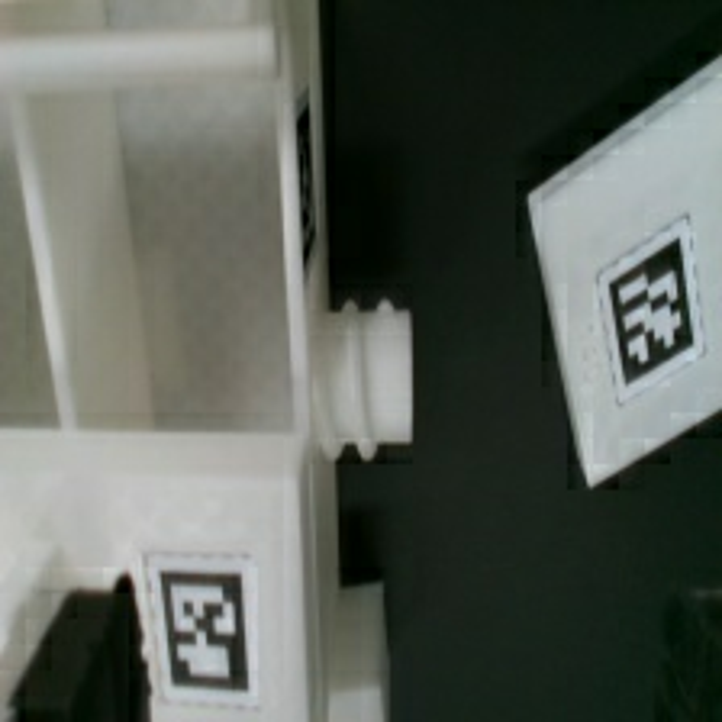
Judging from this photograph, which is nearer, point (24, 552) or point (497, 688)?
point (24, 552)

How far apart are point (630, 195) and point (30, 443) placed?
0.161 m

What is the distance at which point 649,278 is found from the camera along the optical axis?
14.5 centimetres

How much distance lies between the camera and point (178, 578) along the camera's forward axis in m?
0.120

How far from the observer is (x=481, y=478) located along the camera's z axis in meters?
0.175

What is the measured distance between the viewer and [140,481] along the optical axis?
0.379 feet

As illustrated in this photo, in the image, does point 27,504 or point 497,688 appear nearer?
point 27,504

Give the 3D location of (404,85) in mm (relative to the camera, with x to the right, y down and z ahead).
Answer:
(11, -44, 148)

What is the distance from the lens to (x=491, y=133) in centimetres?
15.0

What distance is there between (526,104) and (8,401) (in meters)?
0.179

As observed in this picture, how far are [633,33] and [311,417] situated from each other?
0.353 ft

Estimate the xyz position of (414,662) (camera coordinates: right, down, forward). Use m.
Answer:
(0.018, 0.065, 0.193)

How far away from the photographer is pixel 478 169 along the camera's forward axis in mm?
152

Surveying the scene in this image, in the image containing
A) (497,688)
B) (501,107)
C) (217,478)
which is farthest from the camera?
(497,688)

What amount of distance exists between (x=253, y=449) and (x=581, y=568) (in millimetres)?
123

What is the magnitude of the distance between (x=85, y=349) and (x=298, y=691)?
0.075 meters

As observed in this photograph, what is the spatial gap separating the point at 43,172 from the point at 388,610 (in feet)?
0.436

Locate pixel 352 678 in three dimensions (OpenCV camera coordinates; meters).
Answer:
(-0.004, 0.058, 0.162)

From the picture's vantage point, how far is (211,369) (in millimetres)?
168

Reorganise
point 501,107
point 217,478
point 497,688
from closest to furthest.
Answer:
1. point 217,478
2. point 501,107
3. point 497,688

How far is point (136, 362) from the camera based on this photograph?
16.2 cm

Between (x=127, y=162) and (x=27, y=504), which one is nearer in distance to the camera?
(x=27, y=504)

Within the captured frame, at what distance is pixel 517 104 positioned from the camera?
14.8cm
